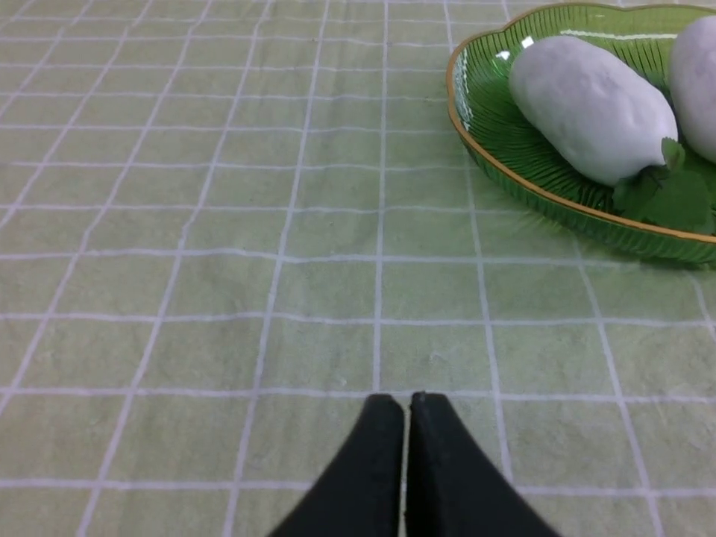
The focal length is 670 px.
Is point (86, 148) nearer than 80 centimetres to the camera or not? yes
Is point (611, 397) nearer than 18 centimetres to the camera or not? no
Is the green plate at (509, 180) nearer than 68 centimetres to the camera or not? yes
